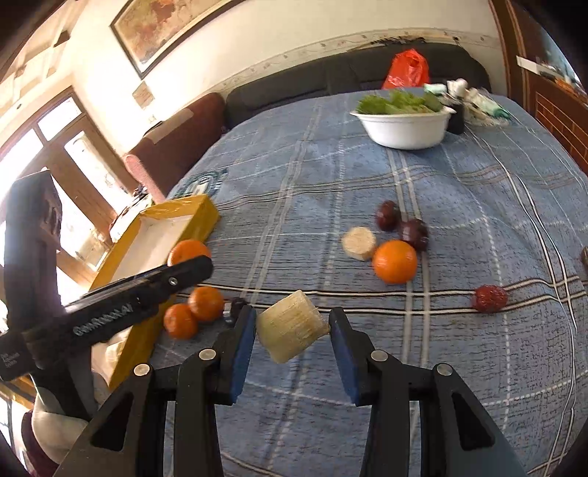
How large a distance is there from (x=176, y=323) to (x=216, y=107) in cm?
188.4

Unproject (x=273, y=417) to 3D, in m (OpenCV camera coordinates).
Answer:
(-0.013, 0.121, 0.135)

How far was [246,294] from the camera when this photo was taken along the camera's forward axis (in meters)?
0.22

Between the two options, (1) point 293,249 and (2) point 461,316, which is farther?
(1) point 293,249

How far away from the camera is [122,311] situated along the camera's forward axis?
0.08 m

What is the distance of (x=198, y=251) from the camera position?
16.8 centimetres

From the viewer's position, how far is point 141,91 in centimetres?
154.2

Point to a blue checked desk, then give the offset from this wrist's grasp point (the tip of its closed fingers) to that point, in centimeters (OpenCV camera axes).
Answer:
[459,191], offset (17.3, -10.1, 4.9)

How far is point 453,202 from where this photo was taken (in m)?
0.18

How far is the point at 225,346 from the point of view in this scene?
0.09 meters

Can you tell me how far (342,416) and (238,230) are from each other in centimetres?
24.1

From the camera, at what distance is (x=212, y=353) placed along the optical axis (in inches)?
3.09

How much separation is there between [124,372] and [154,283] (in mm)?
170

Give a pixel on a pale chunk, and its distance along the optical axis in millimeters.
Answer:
(292, 330), 104 millimeters

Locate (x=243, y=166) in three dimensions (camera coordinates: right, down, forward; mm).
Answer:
(-93, -172, 419)

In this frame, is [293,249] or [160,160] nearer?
[293,249]

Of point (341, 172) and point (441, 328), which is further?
point (341, 172)

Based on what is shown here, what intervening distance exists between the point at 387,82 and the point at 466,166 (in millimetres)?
920

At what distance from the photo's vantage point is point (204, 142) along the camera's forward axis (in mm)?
1445

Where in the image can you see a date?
[490,297]
